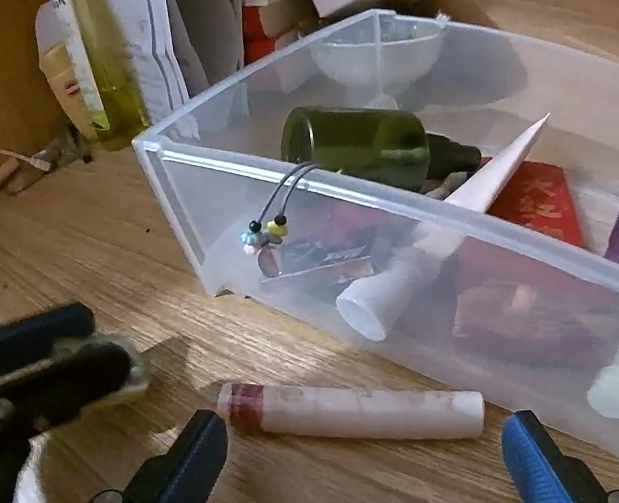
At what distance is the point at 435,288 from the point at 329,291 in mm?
39

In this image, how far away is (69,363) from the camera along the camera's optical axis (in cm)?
10.8

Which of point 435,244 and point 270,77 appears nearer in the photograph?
point 435,244

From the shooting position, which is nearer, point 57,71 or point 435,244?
point 435,244

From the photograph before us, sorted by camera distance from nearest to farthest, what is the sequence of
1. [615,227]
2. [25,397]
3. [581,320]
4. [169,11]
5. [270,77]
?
1. [581,320]
2. [25,397]
3. [615,227]
4. [270,77]
5. [169,11]

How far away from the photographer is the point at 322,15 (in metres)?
0.257

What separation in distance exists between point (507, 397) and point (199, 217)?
0.381ft

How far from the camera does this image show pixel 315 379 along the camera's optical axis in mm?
140

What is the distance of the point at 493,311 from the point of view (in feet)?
0.290

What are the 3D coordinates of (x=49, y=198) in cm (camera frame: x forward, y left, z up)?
(28.8, 21.4, 5.1)

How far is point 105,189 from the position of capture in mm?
270

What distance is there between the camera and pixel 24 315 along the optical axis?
0.641ft

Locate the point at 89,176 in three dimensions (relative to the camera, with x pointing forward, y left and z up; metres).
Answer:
(0.293, 0.177, 0.065)

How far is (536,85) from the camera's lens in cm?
17.7

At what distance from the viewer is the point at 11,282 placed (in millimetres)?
221

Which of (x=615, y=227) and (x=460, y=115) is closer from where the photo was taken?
(x=615, y=227)

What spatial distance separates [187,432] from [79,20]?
296 millimetres

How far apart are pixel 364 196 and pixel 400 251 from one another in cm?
1.6

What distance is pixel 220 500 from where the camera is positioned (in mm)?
113

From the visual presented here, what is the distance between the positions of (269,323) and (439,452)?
82 millimetres

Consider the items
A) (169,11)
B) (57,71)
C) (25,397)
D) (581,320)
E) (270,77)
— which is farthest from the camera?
(57,71)

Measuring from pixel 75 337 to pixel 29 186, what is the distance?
0.268 m

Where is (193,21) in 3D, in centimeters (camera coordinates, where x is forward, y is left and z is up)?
(23.3, 7.9, 15.2)
